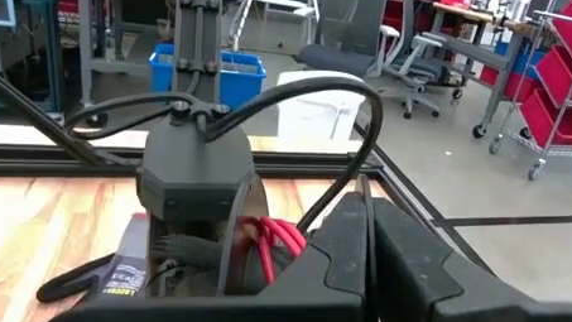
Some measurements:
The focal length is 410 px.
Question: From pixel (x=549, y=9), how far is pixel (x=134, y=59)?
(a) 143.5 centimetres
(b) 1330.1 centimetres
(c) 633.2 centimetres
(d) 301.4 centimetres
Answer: (d) 301.4 centimetres

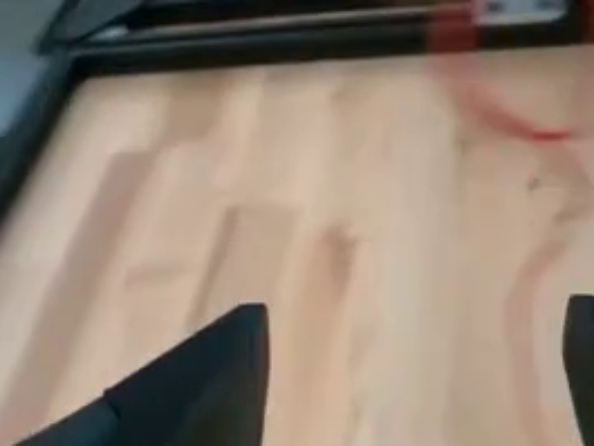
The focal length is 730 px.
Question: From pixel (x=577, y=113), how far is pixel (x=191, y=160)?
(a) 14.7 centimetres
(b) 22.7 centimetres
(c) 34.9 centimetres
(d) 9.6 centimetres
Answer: (b) 22.7 centimetres

